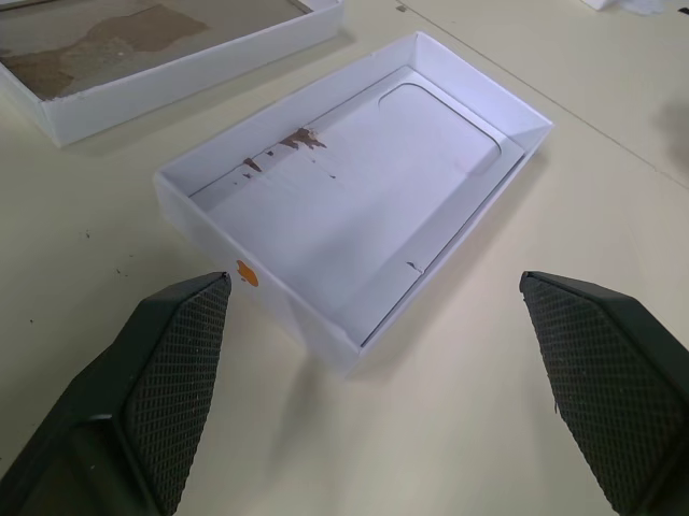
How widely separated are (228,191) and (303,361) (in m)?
0.083

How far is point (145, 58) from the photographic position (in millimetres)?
221

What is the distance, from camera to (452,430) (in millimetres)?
151

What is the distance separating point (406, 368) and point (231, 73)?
0.583 feet

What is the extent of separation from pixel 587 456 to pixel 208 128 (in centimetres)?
19.5

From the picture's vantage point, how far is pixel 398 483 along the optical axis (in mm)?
138

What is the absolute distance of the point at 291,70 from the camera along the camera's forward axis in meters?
0.247

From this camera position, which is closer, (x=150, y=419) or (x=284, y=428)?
(x=150, y=419)

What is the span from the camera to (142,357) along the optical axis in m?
0.062

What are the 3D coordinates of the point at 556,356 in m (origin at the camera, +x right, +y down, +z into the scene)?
(0.045, 0.021, 0.088)

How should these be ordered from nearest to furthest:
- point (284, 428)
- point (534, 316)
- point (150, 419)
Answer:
point (150, 419)
point (534, 316)
point (284, 428)

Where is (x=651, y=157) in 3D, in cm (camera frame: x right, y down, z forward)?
(22.0, -7.1, 29.5)

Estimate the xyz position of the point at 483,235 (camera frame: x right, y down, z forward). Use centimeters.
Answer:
(7.3, -1.1, 21.2)

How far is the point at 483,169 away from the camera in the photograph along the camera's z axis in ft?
0.778

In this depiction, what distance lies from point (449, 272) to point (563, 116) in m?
0.183

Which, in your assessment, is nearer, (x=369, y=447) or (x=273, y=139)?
(x=369, y=447)

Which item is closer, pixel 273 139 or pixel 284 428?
pixel 284 428

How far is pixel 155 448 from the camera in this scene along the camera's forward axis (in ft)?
0.205

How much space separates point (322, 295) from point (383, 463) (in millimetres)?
65

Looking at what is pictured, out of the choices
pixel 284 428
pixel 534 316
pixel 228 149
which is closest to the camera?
pixel 534 316

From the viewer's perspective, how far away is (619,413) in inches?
2.68

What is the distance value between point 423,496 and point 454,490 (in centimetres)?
1.1

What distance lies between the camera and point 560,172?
258 millimetres
